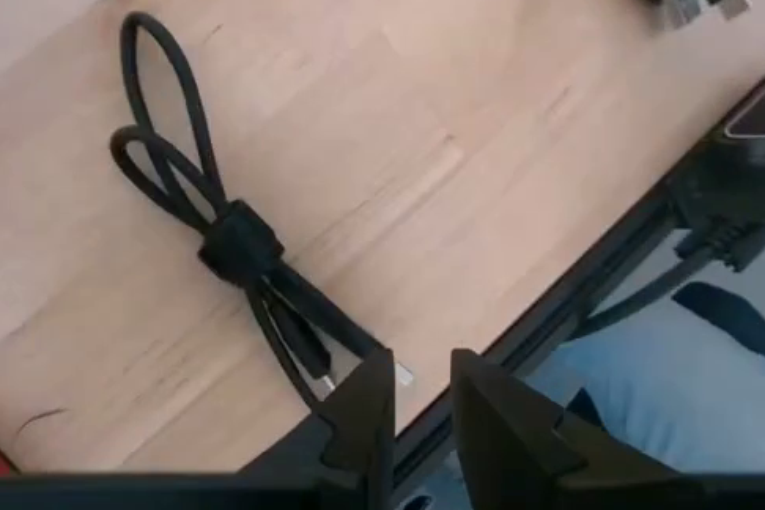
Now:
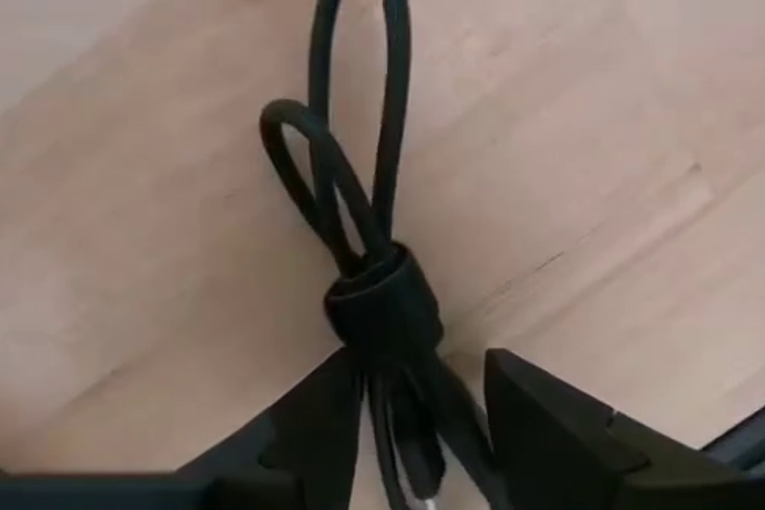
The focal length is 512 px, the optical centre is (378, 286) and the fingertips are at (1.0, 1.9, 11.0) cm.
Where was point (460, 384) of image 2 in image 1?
[318, 293]
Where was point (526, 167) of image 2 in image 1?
[333, 142]
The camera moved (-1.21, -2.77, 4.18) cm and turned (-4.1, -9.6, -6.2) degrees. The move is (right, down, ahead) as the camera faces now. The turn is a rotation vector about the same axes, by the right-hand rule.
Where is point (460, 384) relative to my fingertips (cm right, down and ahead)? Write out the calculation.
Same point in image 1: (318, 293)
Lens distortion: small
With the camera's turn undone = (318, 293) rotated by (4.1, 9.6, 6.2) degrees = (406, 255)
Parallax in y = 255 − 384 = -129 px
Pixels from centre = 255 − 286 = -31 px
Depth = (focal length × move down − pixels from centre × move ahead) / parallax = (512 × (-2.77) − (-31) × 4.18) / (-129) = (-1418.24 − (-129.58)) / (-129) = -1288.66 / (-129) = 10.0 cm
Right of the camera = (x − centre x) × depth / focal length = (460 − 378) × 10.0 / 512 = 1.6 cm
Down from the camera = (y − centre y) × depth / focal length = (384 − 286) × 10.0 / 512 = 1.9 cm
From the fingertips = (right, down, depth) − fingertips = (1.6, 1.9, 10.0) − (1.0, 1.9, 11.0) = (0.6, 0.0, -1.0) cm
If I closed now, would that point be between the fingertips? yes
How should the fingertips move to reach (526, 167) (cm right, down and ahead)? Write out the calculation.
Same point in image 1: (333, 142)
Lens distortion: small
With the camera's turn undone = (333, 142) rotated by (4.1, 9.6, 6.2) degrees = (437, 102)
Parallax in x = 437 − 526 = -89 px
Pixels from centre = 437 − 378 = 59 px
Depth = (focal length × move right − pixels from centre × move ahead) / parallax = (512 × (-1.21) − 59 × 4.18) / (-89) = (-619.52 − 246.62) / (-89) = -866.14 / (-89) = 9.7 cm
Right of the camera = (x − centre x) × depth / focal length = (526 − 378) × 9.7 / 512 = 2.8 cm
Down from the camera = (y − centre y) × depth / focal length = (167 − 286) × 9.7 / 512 = -2.3 cm
From the fingertips = (right, down, depth) − fingertips = (2.8, -2.3, 9.7) − (1.0, 1.9, 11.0) = (1.8, -4.2, -1.3) cm
If I closed now, would that point be between the fingertips? no
